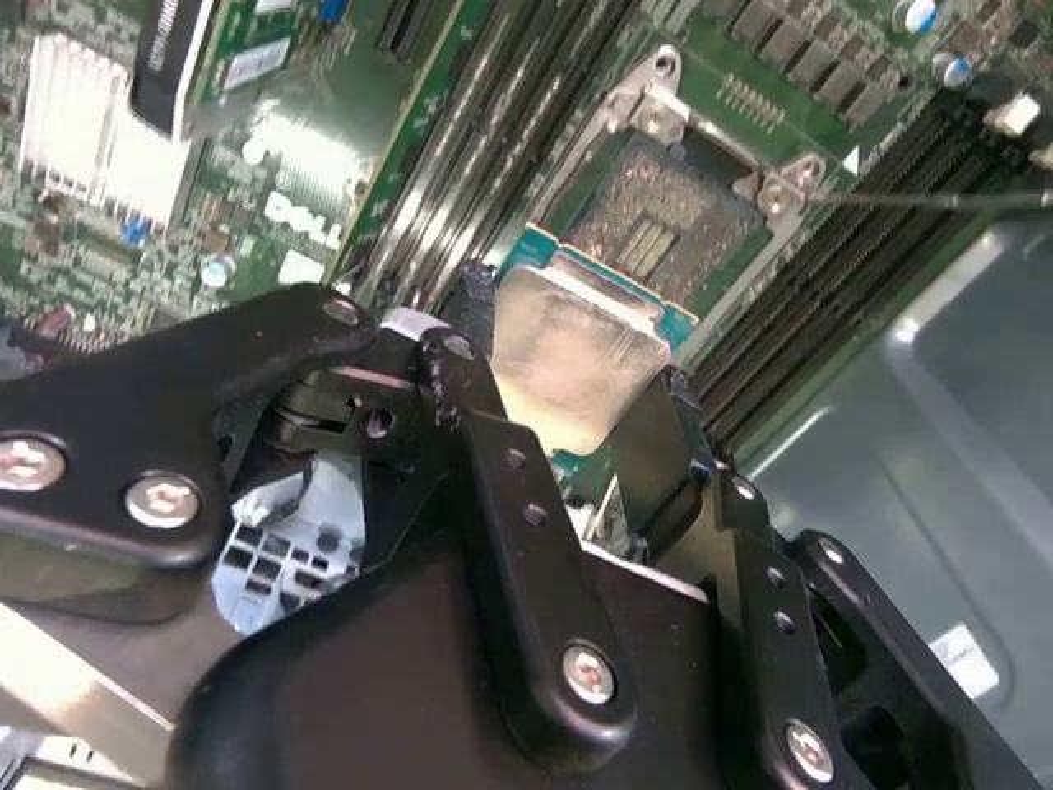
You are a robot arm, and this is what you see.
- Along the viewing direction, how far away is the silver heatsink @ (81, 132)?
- Around 18.9 cm.
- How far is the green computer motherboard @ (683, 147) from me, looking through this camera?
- Around 19.4 cm.
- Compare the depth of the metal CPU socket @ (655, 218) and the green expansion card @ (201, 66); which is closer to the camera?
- The green expansion card.
